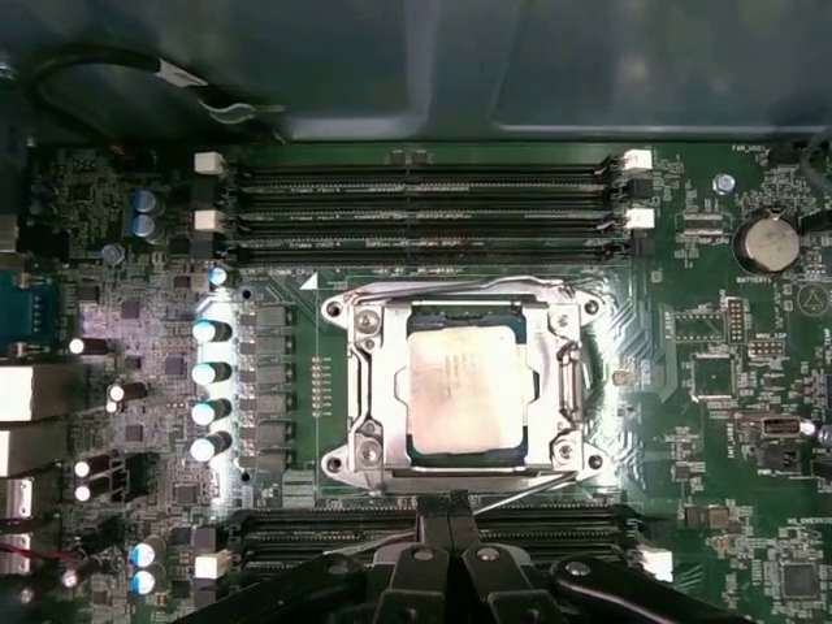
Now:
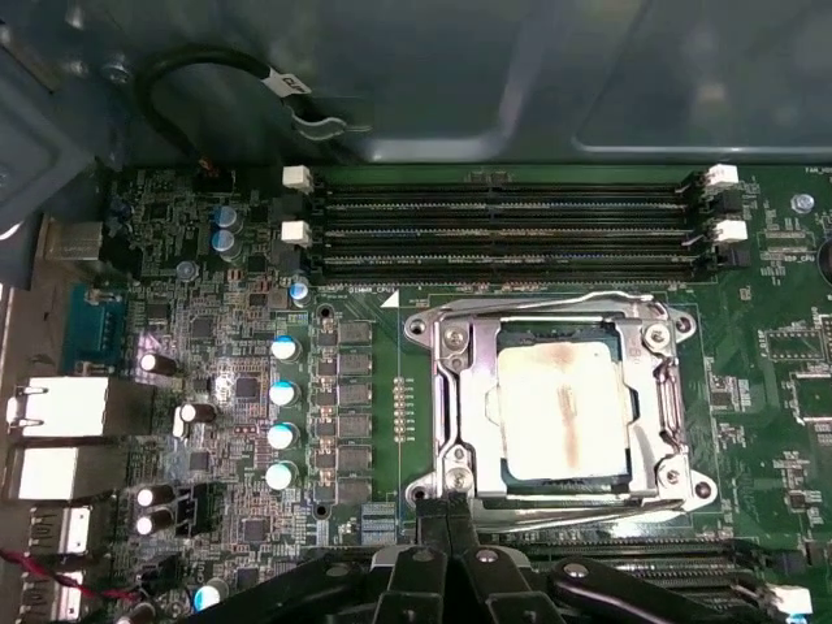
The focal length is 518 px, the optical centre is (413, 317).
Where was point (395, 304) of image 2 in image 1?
[314, 287]
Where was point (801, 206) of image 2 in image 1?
[722, 186]
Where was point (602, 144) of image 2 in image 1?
[522, 124]
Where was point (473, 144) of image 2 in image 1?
[391, 123]
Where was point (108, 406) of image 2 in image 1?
[35, 393]
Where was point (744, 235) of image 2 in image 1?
[650, 224]
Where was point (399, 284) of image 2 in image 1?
[318, 266]
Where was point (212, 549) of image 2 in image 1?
[149, 510]
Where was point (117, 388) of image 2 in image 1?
[46, 373]
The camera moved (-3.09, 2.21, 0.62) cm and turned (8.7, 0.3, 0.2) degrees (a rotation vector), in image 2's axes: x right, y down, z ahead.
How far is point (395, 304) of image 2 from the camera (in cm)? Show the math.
Same point in image 1: (314, 287)
Lens distortion: small
Without the rotation = (314, 287) rotated by (-8.7, -0.3, -0.2) degrees = (311, 366)
Disparity in x = 311 − 395 = -84 px
Pixels from centre = 311 − 413 = -102 px
Depth = (focal length × move right − pixels from centre × move ahead) / disparity = (518 × (-3.09) − (-102) × 0.62) / (-84) = (-1600.62 − (-63.24)) / (-84) = -1537.38 / (-84) = 18.3 cm
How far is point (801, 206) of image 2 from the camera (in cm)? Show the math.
Same point in image 1: (722, 186)
Lens distortion: small
Without the rotation = (722, 186) rotated by (-8.7, -0.3, -0.2) degrees = (710, 266)
Disparity in x = 710 − 801 = -91 px
Pixels from centre = 710 − 413 = 297 px
Depth = (focal length × move right − pixels from centre × move ahead) / disparity = (518 × (-3.09) − 297 × 0.62) / (-91) = (-1600.62 − 184.14) / (-91) = -1784.76 / (-91) = 19.6 cm
